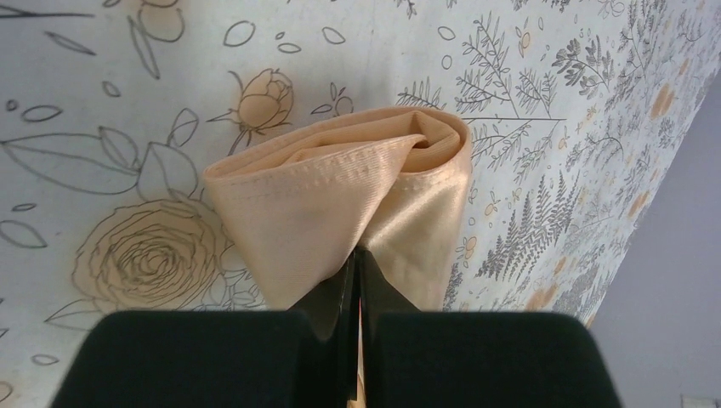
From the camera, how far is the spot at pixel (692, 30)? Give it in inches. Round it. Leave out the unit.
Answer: 15
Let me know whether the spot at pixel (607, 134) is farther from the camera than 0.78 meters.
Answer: No
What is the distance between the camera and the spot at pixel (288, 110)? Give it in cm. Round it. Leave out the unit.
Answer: 11
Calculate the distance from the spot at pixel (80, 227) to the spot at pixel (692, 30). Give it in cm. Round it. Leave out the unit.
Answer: 53
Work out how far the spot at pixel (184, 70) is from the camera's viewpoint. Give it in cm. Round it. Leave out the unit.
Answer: 9
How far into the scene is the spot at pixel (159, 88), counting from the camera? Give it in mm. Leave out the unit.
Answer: 90
